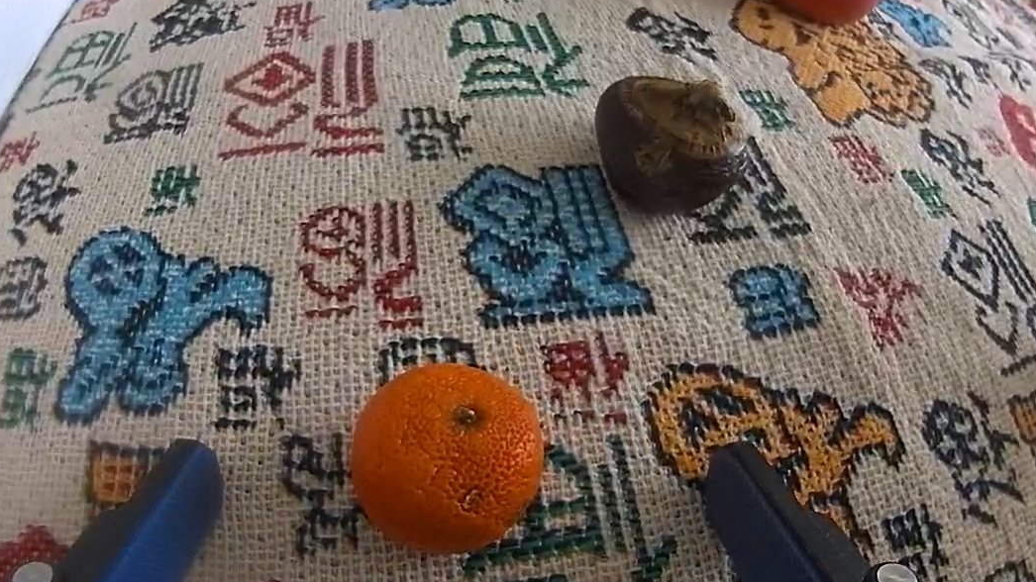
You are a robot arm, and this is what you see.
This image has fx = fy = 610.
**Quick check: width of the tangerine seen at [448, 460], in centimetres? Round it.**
3 centimetres

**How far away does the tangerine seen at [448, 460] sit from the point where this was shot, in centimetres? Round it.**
9 centimetres

